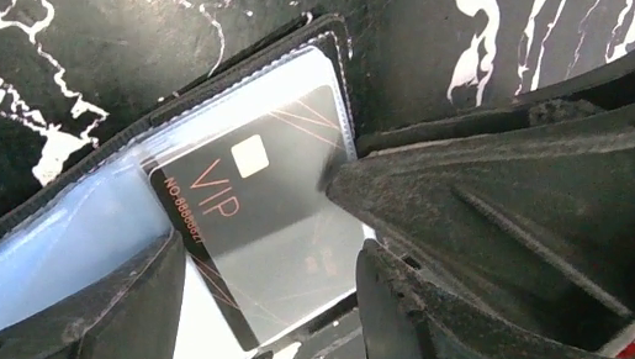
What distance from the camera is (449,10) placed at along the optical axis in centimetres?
17.6

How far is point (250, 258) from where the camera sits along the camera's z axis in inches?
6.27

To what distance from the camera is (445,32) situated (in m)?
0.18

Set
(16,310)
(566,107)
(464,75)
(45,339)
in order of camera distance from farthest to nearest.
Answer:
(464,75)
(566,107)
(16,310)
(45,339)

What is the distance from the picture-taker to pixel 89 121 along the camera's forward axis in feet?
0.40

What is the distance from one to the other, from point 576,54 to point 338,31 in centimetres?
13.3

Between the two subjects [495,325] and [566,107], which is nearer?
[495,325]

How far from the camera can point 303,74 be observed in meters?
0.14

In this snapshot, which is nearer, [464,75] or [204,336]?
[204,336]

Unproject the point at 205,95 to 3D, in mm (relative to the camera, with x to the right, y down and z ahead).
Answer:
(-28, -21, 133)

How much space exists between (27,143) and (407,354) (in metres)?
0.09

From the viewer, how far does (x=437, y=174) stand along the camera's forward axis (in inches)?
5.52

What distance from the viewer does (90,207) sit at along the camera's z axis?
12.5cm

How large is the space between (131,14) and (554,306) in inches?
4.89

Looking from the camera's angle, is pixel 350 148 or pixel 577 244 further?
pixel 350 148

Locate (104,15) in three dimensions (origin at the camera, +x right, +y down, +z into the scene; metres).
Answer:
(-0.046, -0.036, 0.112)

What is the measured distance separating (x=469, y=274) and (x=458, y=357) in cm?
7.9

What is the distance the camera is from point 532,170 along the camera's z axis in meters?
0.13

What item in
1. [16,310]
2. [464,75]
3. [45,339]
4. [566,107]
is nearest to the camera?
[45,339]

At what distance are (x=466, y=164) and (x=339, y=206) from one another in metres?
0.04

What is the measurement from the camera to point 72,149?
0.12 m

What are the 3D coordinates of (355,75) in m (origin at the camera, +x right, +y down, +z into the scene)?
(0.011, -0.032, 0.165)

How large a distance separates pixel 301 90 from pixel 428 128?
1.79 inches
